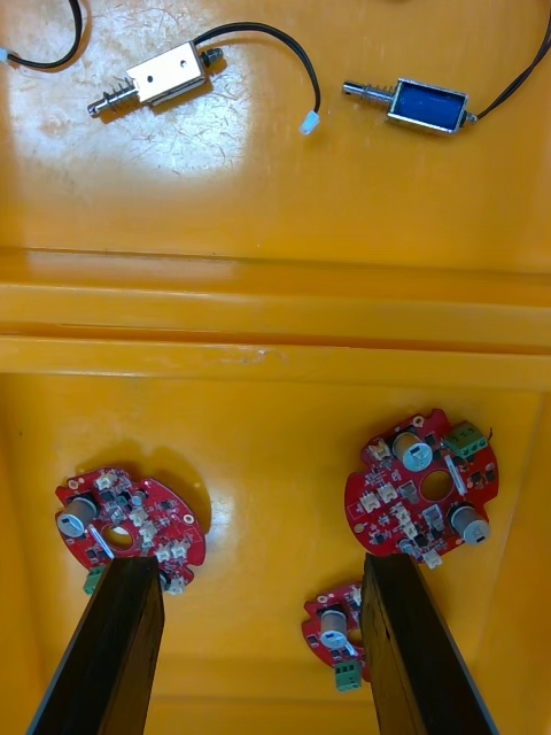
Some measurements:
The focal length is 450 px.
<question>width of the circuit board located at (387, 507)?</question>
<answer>9.1 cm</answer>
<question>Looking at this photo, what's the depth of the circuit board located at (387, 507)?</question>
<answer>25.2 cm</answer>
